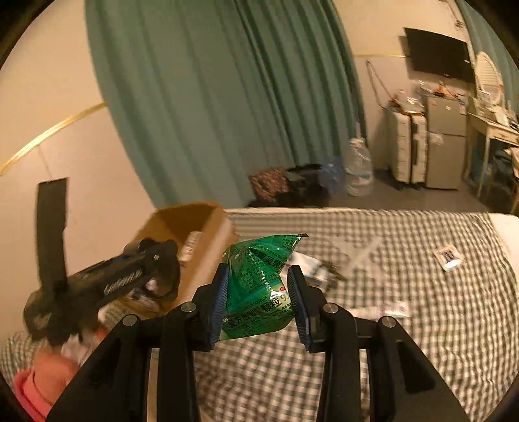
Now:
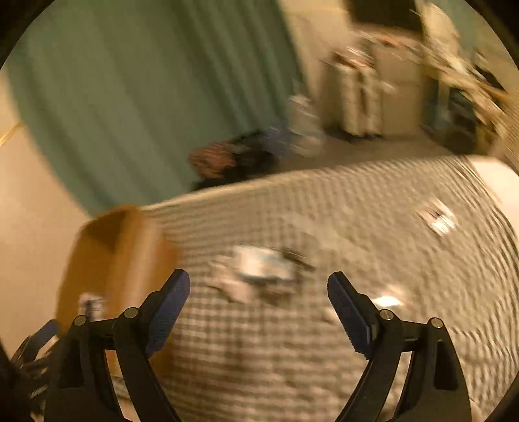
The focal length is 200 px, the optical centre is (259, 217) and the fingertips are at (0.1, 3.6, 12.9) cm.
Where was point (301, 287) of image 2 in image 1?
[336, 291]
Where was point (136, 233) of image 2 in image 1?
[217, 226]
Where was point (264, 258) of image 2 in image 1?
[310, 264]
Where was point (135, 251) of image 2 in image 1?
[214, 239]
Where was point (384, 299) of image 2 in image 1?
[393, 311]
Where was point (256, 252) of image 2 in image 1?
[306, 258]
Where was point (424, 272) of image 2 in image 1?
[428, 297]
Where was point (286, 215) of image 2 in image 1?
[329, 236]
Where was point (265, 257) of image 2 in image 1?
[311, 263]
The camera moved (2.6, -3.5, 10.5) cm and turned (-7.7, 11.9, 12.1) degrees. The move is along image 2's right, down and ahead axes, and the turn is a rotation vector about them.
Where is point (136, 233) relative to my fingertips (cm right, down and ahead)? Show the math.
Match in image 1: (217, 226)
Lens distortion: too large to triangulate
Estimated depth ≈ 27.8 cm
Right of the camera ≈ -19.8 cm
Down from the camera ≈ 2.6 cm
Offset = (right, down, depth) - fingertips = (-19.8, 2.6, 27.8) - (0.1, 3.6, 12.9) = (-19.9, -1.0, 14.9) cm
If I closed now, would that point be between the fingertips? no
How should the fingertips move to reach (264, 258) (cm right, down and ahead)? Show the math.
Match in image 1: (310, 264)
Lens distortion: small
Without the rotation = (310, 264) rotated by (7.7, -11.9, -12.1) degrees = (273, 229)
Parallax in y = 229 - 258 = -29 px
Pixels from centre = 229 - 217 = 12 px
Depth = (focal length · move down - pixels from centre · move ahead) / parallax = (200 · (-3.5) - 12 · 10.5) / (-29) = (-700 - 126) / (-29) = -826 / (-29) = 28.5 cm
Right of the camera = (x - centre x) · depth / focal length = (264 - 259) · 28.5 / 200 = 0.7 cm
Down from the camera = (y - centre y) · depth / focal length = (258 - 217) · 28.5 / 200 = 5.8 cm
Offset = (right, down, depth) - fingertips = (0.7, 5.8, 28.5) - (0.1, 3.6, 12.9) = (0.6, 2.2, 15.6) cm
If I closed now, would that point be between the fingertips? no
